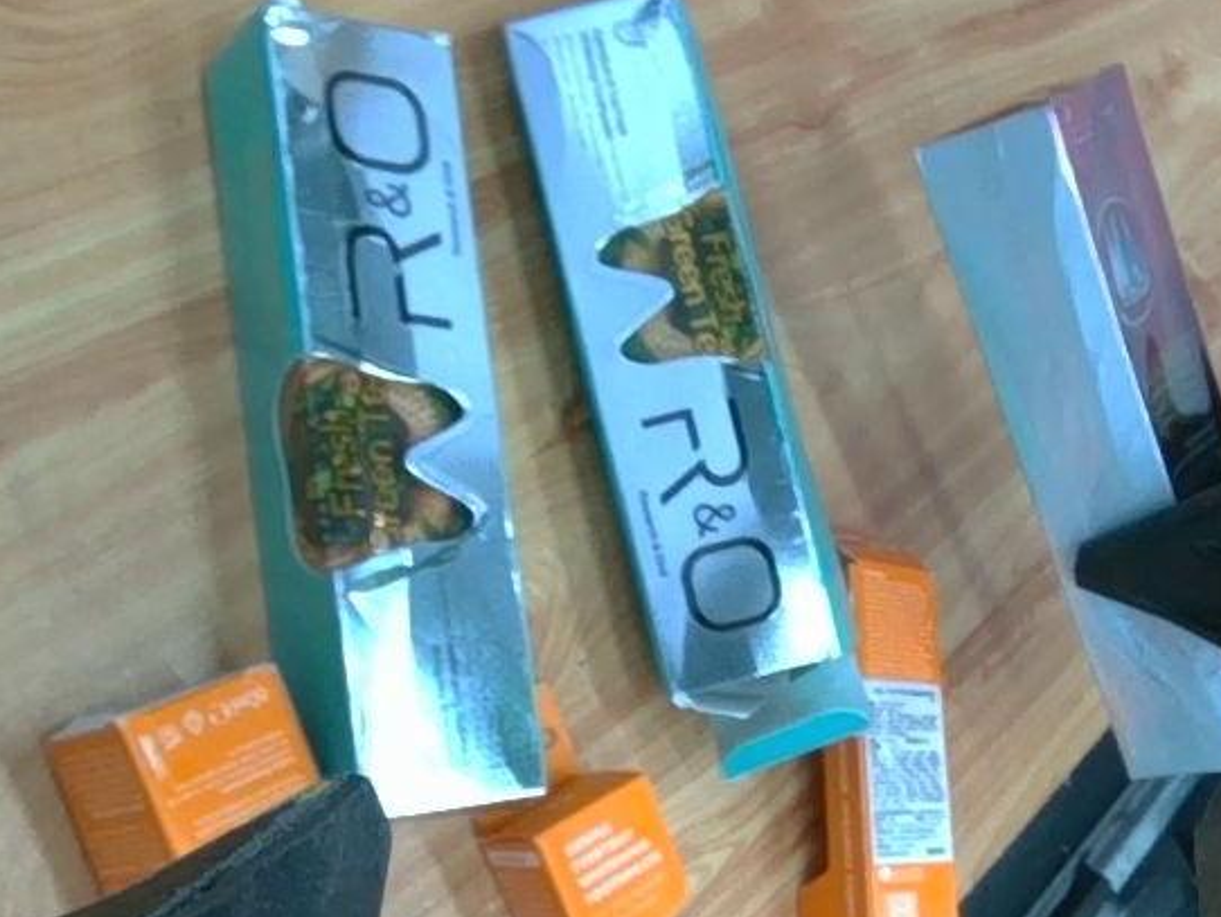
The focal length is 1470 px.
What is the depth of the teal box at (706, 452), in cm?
39.4
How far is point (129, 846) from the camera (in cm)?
29.6
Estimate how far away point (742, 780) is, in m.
0.436
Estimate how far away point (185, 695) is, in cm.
29.8
